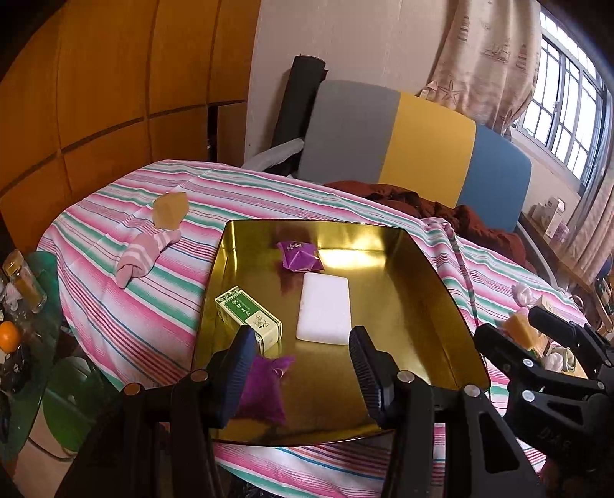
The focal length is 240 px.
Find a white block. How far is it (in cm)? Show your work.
Location: (325, 318)
Endpoints: (300, 305), (350, 312)
Apparent span = √((350 − 300)² + (312 − 305)²) = 50 px
Actual span ≈ 5.6 cm
Distance from the camera = focal length × actual span / apparent span = 240 × 5.6 / 50 = 26.9 cm
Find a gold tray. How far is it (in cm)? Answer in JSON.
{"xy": [410, 315], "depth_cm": 28.7}
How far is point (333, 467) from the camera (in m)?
0.15
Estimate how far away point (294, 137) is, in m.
1.05
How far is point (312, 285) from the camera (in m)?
0.28
